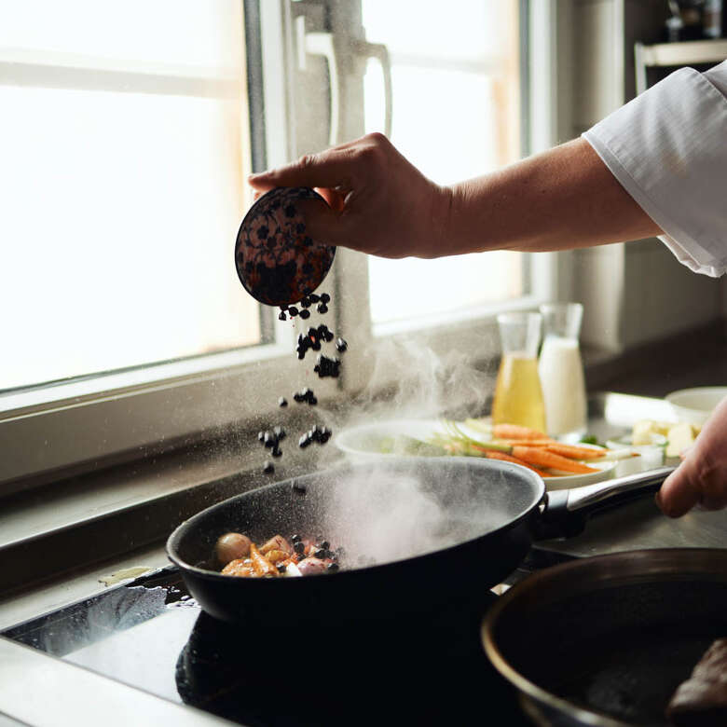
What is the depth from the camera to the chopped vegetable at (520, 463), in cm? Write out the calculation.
Edge pixels: (489, 453), (553, 475)
True size across the line of sight ~ 10.7 cm
Size in the image = sqrt((553 - 489)**2 + (475 - 453)**2) = 68 px
Focal length ~ 910 px
Distance = focal length * true size / size in the image = 910 * 10.7 / 68 = 143.2 cm
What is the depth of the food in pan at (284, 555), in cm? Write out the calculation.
Edge pixels: (215, 554), (337, 561)
True size across the line of sight ~ 13.1 cm
Size in the image = sqrt((337 - 215)**2 + (561 - 554)**2) = 122 px
Distance = focal length * true size / size in the image = 910 * 13.1 / 122 = 97.7 cm
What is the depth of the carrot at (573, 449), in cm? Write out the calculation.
Edge pixels: (546, 448), (606, 454)
True size across the line of sight ~ 9.9 cm
Size in the image = sqrt((606 - 546)**2 + (454 - 448)**2) = 60 px
Distance = focal length * true size / size in the image = 910 * 9.9 / 60 = 150.2 cm
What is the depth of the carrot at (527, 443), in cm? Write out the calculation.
Edge pixels: (494, 441), (554, 441)
True size across the line of sight ~ 9.9 cm
Size in the image = 554 - 494 = 60 px
Distance = focal length * true size / size in the image = 910 * 9.9 / 60 = 150.2 cm
